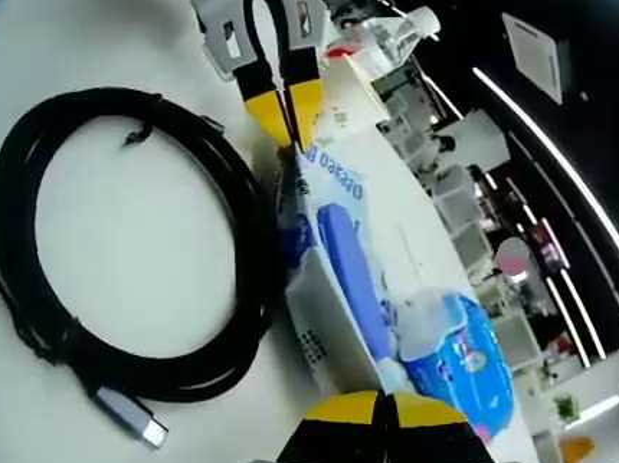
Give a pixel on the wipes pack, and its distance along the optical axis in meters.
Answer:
(344, 252), 0.184 meters

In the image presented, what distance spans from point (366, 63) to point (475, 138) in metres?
4.370

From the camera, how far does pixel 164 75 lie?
16.4 centimetres

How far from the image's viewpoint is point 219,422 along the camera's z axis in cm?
9.1

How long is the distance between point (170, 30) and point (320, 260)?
221mm

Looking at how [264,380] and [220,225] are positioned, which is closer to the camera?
[264,380]

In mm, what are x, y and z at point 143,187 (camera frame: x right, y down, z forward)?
(-73, -20, 117)

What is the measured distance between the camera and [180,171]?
0.464 feet

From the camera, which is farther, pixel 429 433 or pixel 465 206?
pixel 465 206

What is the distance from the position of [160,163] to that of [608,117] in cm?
324.0

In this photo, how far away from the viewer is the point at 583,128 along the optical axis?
2.094m

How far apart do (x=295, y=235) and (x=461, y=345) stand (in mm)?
149

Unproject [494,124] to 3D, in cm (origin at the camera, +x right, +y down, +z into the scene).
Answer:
(257.3, -163.2, 366.0)

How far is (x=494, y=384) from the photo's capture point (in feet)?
0.623

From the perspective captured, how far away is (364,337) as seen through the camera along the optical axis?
158 mm

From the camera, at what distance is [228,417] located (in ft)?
0.309

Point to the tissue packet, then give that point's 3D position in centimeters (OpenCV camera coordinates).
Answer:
(461, 353), at (10.8, 8.9, 19.1)

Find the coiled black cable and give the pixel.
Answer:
(123,245)

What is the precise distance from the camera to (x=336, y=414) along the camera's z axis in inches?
3.45

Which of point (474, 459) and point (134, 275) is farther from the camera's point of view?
point (134, 275)
